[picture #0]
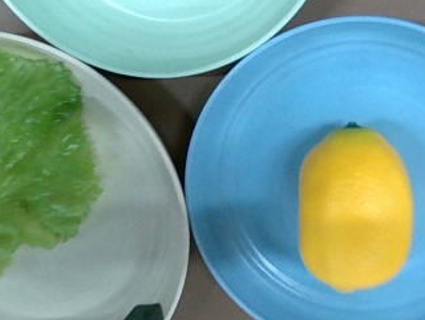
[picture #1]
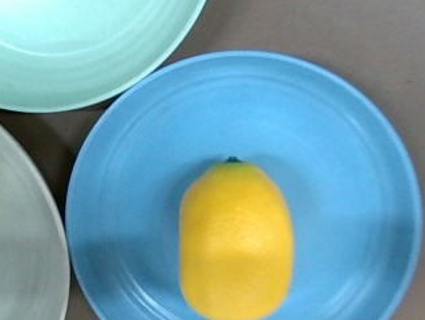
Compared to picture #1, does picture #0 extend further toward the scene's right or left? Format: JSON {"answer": "left"}
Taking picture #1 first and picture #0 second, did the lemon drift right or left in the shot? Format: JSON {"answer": "right"}
